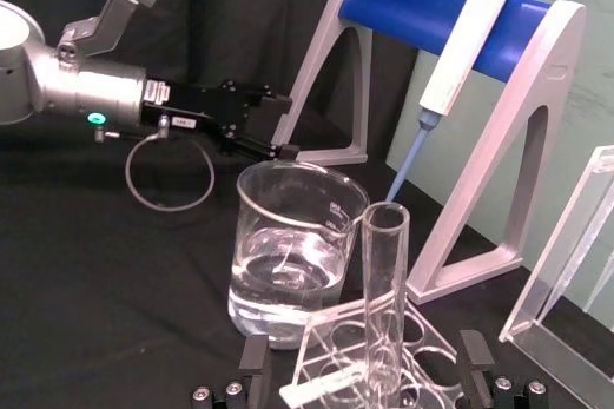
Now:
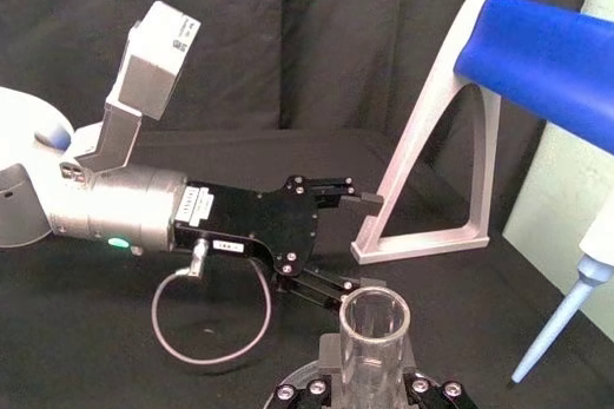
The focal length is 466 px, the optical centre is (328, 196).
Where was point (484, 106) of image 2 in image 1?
[361, 47]
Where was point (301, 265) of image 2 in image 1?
[239, 134]
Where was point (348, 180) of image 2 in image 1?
[266, 86]
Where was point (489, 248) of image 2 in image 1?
[368, 163]
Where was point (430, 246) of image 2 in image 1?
[322, 159]
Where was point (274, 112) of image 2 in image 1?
[183, 67]
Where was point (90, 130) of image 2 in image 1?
[81, 23]
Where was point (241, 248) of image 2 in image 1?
[193, 124]
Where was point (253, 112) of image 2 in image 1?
[164, 67]
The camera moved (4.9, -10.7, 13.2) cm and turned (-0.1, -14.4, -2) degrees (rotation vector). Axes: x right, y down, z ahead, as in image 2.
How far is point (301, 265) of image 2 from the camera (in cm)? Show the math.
Match in image 1: (239, 134)
Lens distortion: small
Corrected for the turn = (239, 134) rotated by (0.1, 14.4, 2) degrees = (359, 133)
Parallax in y = 133 − 265 = -132 px
Pixels from centre = 133 − 196 = -63 px
Depth = (focal length × move down − pixels from centre × move ahead) / parallax = (466 × (-10.7) − (-63) × 13.2) / (-132) = (-4986.2 − (-831.6)) / (-132) = -4154.6 / (-132) = 31.5 cm
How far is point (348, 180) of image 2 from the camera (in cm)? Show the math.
Match in image 1: (266, 86)
Lens distortion: small
Corrected for the turn = (266, 86) rotated by (0.1, 14.4, 2) degrees = (388, 85)
Parallax in y = 85 − 180 = -95 px
Pixels from centre = 85 − 196 = -111 px
Depth = (focal length × move down − pixels from centre × move ahead) / parallax = (466 × (-10.7) − (-111) × 13.2) / (-95) = (-4986.2 − (-1465.2)) / (-95) = -3521 / (-95) = 37.1 cm
